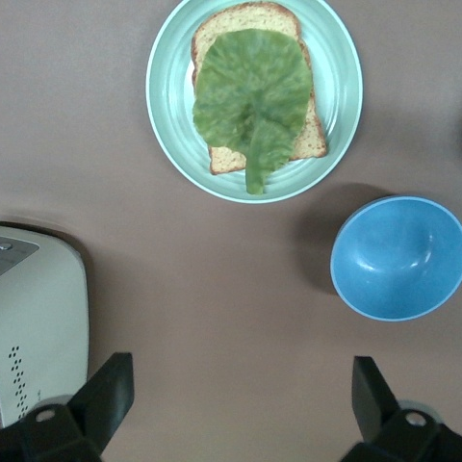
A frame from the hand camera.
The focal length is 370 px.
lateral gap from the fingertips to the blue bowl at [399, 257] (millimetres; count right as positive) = 157
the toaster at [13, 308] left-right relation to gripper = left
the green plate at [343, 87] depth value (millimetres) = 349
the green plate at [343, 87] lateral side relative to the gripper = right
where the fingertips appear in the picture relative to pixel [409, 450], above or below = above
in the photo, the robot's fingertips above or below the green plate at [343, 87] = below
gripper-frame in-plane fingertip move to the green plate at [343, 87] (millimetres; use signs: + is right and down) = [82, -184]
